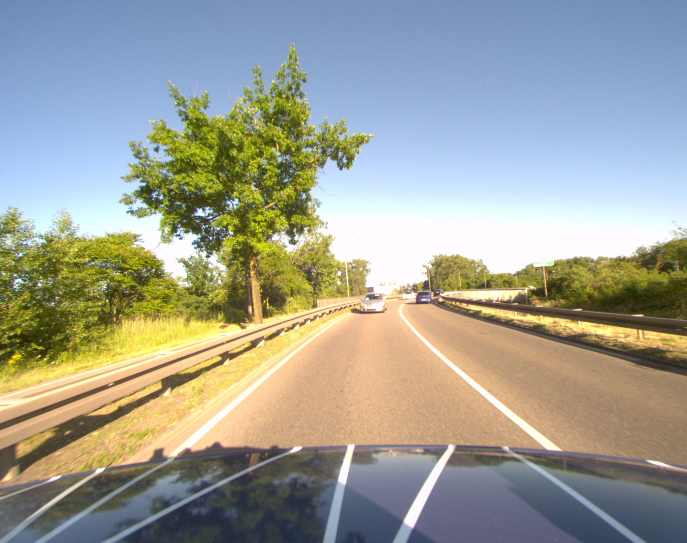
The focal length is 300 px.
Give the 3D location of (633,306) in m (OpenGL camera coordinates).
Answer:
(10.72, -1.28, -10.70)

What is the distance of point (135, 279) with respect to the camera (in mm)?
16046

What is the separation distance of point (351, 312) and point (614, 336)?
1686 centimetres

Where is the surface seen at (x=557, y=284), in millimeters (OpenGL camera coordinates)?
(11655, -732, -15951)

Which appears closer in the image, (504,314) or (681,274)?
(681,274)

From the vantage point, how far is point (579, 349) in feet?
24.0

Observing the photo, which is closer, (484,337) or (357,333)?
(484,337)

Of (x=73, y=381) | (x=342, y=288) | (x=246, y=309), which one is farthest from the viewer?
(x=342, y=288)

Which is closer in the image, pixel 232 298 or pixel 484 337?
pixel 484 337

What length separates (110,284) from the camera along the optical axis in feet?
47.3

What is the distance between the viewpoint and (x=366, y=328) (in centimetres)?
1334

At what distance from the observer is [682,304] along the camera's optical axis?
341 inches

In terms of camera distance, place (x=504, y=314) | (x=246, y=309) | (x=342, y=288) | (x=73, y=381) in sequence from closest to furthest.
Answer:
(x=73, y=381) < (x=504, y=314) < (x=246, y=309) < (x=342, y=288)

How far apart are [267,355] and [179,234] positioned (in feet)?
16.5

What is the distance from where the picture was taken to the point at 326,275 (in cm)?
3036

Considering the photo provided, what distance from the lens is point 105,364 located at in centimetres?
882

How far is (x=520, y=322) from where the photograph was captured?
1160 cm

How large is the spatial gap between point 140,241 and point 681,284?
23.9 meters

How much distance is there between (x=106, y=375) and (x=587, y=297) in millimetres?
17314

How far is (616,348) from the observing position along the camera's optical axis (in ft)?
21.6

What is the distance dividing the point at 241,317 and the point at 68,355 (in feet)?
23.0

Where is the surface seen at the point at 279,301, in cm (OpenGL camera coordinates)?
(-447, -213, -2105)

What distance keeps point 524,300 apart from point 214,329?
688 inches
